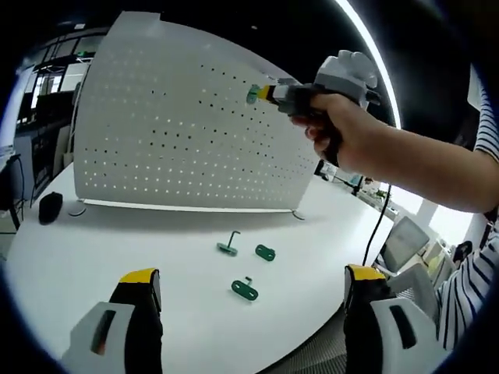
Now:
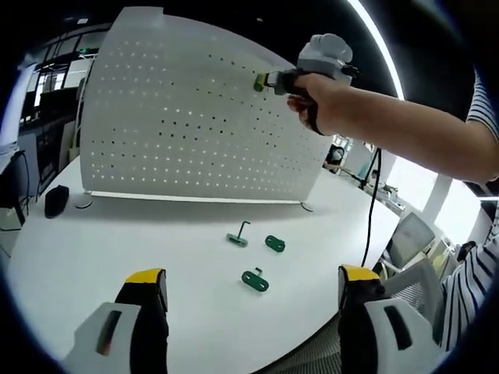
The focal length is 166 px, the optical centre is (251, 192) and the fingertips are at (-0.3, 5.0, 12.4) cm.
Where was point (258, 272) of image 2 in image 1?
[248, 281]
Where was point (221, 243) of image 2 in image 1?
[212, 252]
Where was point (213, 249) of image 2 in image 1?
[203, 258]
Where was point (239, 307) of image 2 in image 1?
[230, 315]
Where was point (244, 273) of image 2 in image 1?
[234, 282]
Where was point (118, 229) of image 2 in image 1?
[110, 237]
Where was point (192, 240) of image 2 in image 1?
[182, 249]
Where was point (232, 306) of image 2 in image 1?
[222, 314]
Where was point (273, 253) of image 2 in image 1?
[263, 262]
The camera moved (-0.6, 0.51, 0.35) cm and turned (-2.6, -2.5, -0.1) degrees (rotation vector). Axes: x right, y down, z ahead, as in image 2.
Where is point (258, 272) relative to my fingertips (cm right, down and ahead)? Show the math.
Same point in image 1: (248, 281)
Lens distortion: small
With the camera's turn undone = (248, 281) rotated by (2.6, 2.5, 0.1) degrees = (255, 272)
Disparity in x = 255 - 258 = -3 px, too small to triangulate
Estimated depth ≈ 26.3 cm
Right of the camera ≈ 1.3 cm
Down from the camera ≈ 14.0 cm
From the fingertips = (right, down, depth) - fingertips = (1.3, 14.0, 26.3) - (-0.3, 5.0, 12.4) = (1.6, 9.0, 13.9) cm
Between the fingers? no
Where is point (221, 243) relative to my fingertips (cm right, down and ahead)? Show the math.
Same point in image 1: (212, 252)
Lens distortion: small
With the camera's turn undone = (212, 252) rotated by (2.6, 2.5, 0.1) degrees = (220, 243)
Disparity in x = 220 - 221 = -1 px, too small to triangulate
Estimated depth ≈ 30.1 cm
Right of the camera ≈ -5.6 cm
Down from the camera ≈ 9.8 cm
From the fingertips = (right, down, depth) - fingertips = (-5.6, 9.8, 30.1) - (-0.3, 5.0, 12.4) = (-5.3, 4.8, 17.7) cm
Between the fingers? no
